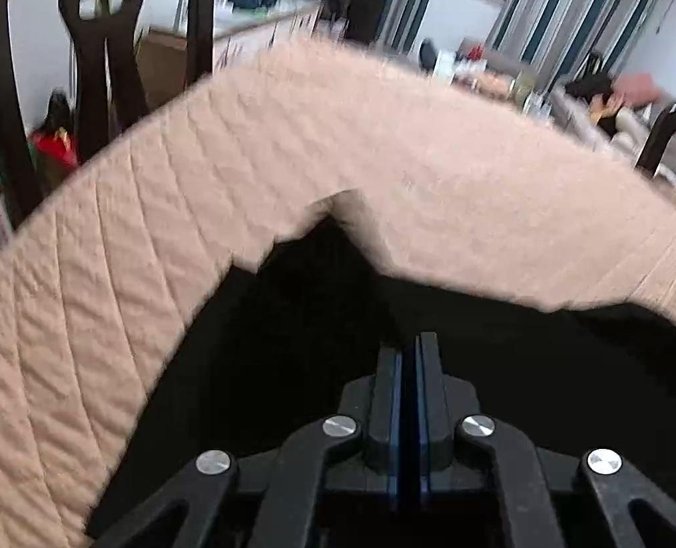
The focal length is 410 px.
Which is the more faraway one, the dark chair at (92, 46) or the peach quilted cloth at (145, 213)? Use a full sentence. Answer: Between the peach quilted cloth at (145, 213) and the dark chair at (92, 46), the one that lies farther from the camera is the dark chair.
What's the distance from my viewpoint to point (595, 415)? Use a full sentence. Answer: Seen from the camera, point (595, 415) lies at a depth of 19.4 cm.
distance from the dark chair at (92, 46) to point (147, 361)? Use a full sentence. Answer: As the crow flies, the dark chair at (92, 46) to point (147, 361) is 46.0 cm.
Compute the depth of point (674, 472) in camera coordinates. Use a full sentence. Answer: Along the camera's viewing axis, point (674, 472) is 16.6 cm out.
